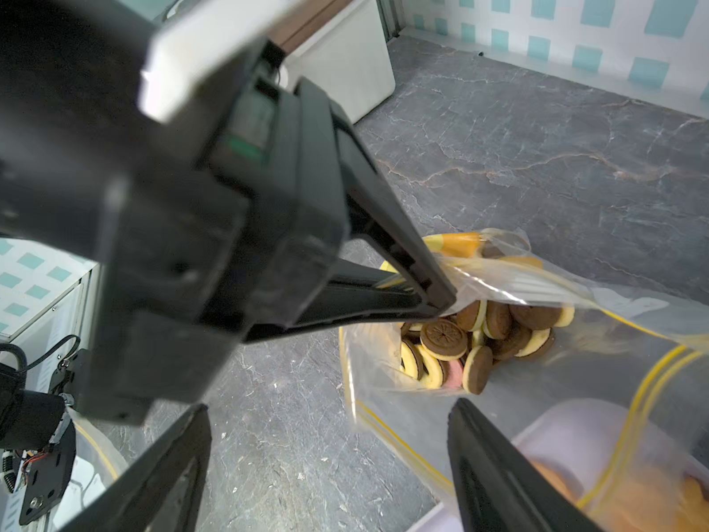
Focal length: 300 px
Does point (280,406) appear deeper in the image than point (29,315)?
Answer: No.
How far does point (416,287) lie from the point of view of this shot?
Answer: 10.9 centimeters.
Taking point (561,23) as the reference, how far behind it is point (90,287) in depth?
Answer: 18.7 centimeters.
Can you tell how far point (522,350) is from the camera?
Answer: 20.6 centimeters.
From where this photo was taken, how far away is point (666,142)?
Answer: 27.0 centimeters.
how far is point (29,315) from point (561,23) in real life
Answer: 102.3 centimeters.
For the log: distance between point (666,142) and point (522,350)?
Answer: 21.6 centimeters.
